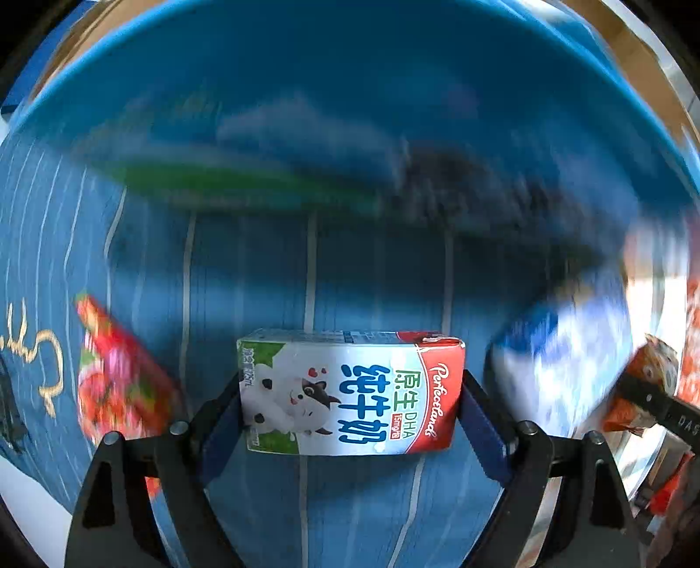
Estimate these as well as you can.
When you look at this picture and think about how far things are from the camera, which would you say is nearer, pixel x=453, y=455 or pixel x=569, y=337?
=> pixel x=569, y=337
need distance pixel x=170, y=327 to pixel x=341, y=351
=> about 0.099 m
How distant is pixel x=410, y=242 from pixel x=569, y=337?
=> about 0.096 m
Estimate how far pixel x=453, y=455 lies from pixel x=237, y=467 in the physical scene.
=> about 0.123 m
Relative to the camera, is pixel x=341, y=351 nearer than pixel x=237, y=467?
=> yes
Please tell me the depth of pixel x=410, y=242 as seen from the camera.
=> about 0.123 m
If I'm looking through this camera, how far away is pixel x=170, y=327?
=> about 0.119 m
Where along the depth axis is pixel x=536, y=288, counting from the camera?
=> about 0.126 m
